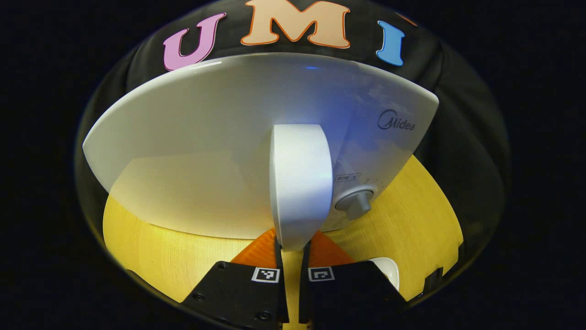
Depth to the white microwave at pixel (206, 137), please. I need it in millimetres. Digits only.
58
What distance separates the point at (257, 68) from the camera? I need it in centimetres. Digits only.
3.9
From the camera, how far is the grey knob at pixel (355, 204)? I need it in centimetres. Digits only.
10.5
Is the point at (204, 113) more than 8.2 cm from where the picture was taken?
no
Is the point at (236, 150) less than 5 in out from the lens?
yes
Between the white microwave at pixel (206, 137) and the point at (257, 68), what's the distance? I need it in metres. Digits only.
0.041
